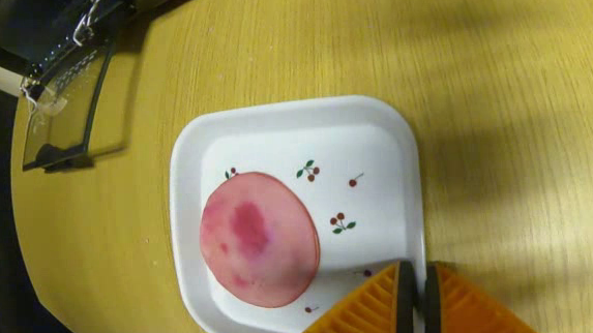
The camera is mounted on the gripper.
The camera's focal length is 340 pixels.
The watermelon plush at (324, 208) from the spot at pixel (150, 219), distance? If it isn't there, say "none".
none
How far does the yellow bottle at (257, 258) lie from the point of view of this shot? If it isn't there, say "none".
none
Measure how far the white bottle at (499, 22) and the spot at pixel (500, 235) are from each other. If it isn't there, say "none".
none
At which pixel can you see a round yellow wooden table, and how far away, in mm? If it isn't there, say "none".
(580, 57), 117 mm
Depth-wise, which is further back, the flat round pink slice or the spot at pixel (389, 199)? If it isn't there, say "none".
the flat round pink slice
